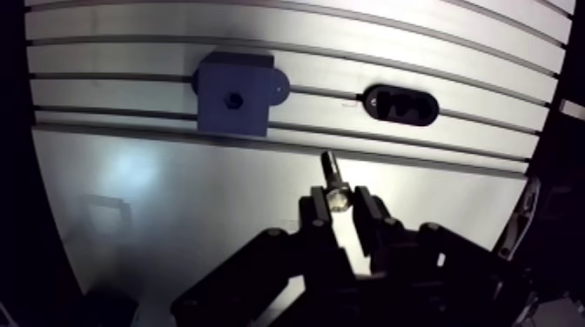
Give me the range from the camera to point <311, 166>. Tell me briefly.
It's roughly 43.7cm from the lens.

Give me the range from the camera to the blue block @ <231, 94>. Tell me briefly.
It's roughly 33.2cm from the lens.

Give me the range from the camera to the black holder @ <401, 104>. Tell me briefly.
It's roughly 38.7cm from the lens.

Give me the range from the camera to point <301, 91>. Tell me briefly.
It's roughly 40.2cm from the lens.

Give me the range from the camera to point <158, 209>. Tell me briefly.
It's roughly 47.2cm from the lens.

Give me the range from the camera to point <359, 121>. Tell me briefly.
It's roughly 41.6cm from the lens.

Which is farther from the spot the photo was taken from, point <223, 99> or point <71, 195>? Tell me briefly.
I think point <71, 195>.

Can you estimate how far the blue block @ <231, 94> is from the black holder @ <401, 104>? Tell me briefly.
The distance is about 20.5cm.

